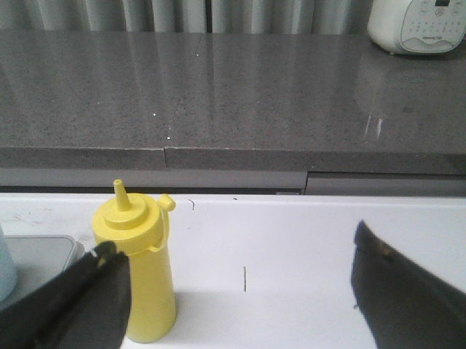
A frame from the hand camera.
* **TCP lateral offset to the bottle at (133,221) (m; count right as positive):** -0.086
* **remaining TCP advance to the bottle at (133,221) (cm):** 16.8
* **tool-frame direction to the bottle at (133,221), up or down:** down
